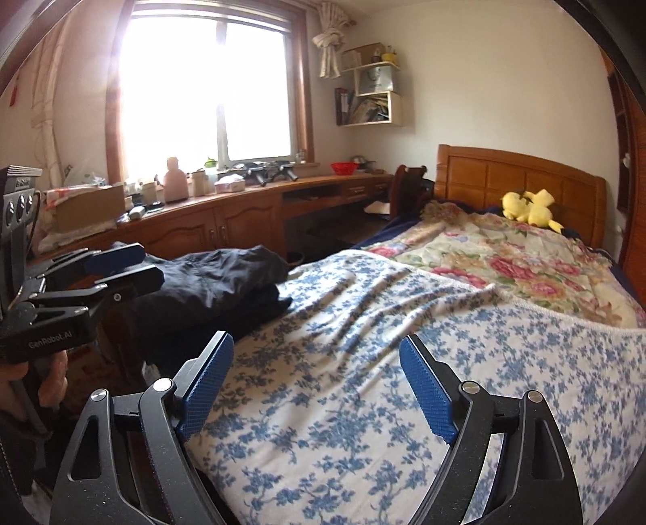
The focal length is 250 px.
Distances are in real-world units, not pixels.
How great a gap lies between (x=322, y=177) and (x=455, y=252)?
40.78 inches

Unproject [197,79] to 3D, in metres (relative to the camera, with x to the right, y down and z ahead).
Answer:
(-0.737, -1.185, 1.096)

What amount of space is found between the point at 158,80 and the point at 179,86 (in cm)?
14.6

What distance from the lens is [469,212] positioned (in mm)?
1376

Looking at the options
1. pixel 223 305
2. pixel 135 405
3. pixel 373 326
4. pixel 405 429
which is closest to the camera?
pixel 135 405

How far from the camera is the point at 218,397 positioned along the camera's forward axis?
355 millimetres

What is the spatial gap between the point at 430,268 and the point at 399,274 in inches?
5.71

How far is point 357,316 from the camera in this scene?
58.1 centimetres

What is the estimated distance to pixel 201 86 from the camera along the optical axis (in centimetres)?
113.1

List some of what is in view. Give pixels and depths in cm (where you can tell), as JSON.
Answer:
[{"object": "red bowl", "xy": [344, 168], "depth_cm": 182.8}, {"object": "wooden counter", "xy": [250, 198], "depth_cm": 112.7}, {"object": "bed", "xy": [521, 170]}, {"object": "window", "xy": [210, 89]}, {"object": "dark garment", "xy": [210, 279], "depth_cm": 49.6}, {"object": "yellow plush", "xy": [522, 205], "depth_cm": 112.7}]

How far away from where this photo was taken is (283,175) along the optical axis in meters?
1.446

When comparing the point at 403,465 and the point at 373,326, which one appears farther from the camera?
the point at 373,326

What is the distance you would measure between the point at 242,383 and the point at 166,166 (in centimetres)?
111.1

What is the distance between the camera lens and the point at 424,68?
139.7 centimetres

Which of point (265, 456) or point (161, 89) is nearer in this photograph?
point (265, 456)

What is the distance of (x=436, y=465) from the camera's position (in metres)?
0.233

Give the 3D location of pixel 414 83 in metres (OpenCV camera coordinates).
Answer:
(0.829, -1.532, 1.521)

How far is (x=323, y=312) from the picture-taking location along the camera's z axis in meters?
0.608
